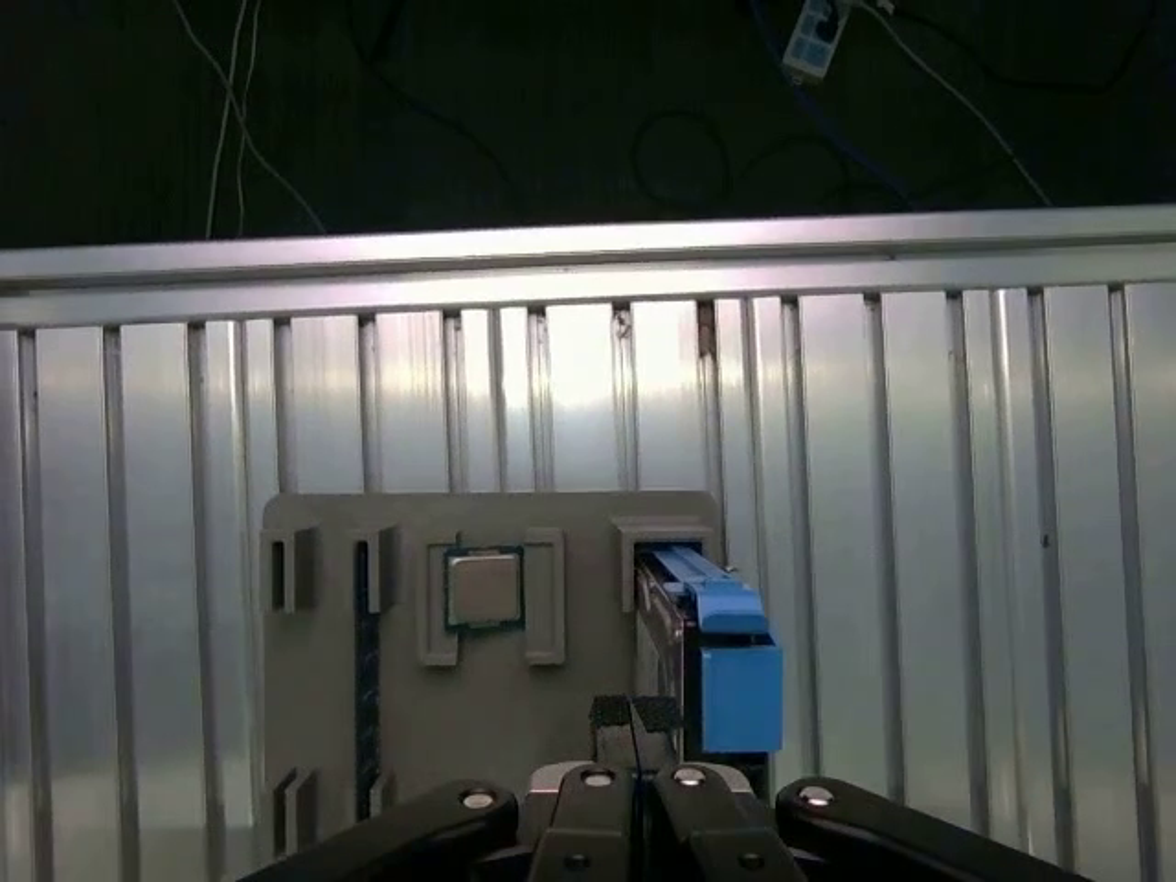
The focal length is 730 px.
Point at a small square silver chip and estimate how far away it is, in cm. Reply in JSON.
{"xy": [480, 590], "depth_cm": 32.2}
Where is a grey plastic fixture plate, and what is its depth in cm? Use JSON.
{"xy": [497, 735], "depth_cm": 33.1}
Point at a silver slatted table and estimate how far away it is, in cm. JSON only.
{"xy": [954, 550], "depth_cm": 34.8}
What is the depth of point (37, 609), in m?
0.34
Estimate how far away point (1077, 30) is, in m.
1.21
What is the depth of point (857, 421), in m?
0.35
